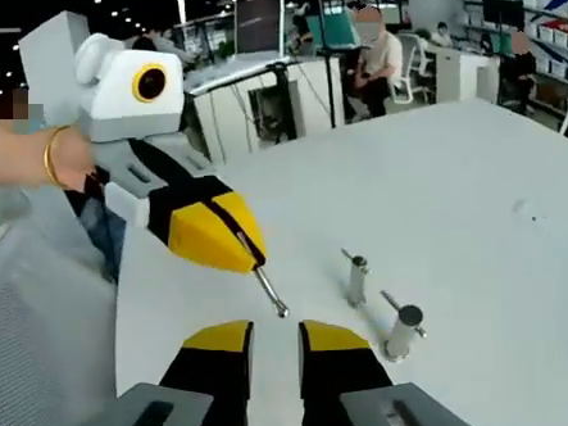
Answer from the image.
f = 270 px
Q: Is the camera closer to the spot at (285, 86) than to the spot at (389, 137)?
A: nope
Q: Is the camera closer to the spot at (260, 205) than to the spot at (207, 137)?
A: yep
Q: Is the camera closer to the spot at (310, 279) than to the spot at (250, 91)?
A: yep
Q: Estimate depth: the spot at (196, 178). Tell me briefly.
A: Roughly 0.169 m.
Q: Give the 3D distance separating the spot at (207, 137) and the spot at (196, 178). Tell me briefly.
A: roughly 1.940 m
